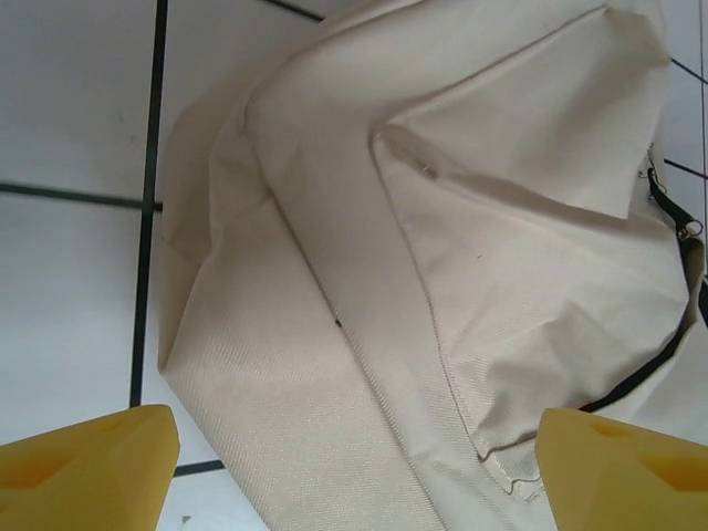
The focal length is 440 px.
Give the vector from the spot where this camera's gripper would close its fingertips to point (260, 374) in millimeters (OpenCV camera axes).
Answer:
(-32, 2, 55)

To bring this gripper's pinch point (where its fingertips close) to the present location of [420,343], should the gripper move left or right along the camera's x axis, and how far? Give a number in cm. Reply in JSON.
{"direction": "right", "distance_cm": 2.5}

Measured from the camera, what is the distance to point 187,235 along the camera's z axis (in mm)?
168

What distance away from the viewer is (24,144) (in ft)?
0.475

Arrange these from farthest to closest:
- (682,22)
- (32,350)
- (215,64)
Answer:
(682,22)
(215,64)
(32,350)

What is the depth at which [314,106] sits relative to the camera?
0.492 ft

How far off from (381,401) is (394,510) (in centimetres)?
4.9

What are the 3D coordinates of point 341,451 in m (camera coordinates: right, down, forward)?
(-0.004, 0.068, 0.162)

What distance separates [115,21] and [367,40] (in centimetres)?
9.4

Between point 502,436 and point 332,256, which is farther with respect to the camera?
point 502,436

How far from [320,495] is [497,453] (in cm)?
8.2

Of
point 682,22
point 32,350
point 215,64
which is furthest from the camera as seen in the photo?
point 682,22

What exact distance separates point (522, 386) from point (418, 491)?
0.208 feet

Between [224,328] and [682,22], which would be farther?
[682,22]

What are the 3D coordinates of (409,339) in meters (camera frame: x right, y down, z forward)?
(0.022, 0.027, 0.166)

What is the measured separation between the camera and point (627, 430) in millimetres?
78

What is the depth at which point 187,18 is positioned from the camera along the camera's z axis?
0.572 feet

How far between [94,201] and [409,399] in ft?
0.452

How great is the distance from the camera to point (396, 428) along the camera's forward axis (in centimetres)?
17.0

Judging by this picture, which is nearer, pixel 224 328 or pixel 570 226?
pixel 224 328

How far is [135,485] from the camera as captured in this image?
0.079m

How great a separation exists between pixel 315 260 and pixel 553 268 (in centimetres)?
10.5

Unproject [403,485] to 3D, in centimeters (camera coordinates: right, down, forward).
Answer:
(2.1, 8.8, 17.7)

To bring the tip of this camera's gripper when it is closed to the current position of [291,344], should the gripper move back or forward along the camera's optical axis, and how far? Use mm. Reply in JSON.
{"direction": "forward", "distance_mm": 58}

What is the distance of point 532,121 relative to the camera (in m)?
0.199

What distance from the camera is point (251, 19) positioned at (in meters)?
0.189

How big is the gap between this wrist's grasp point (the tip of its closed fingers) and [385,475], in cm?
9.2
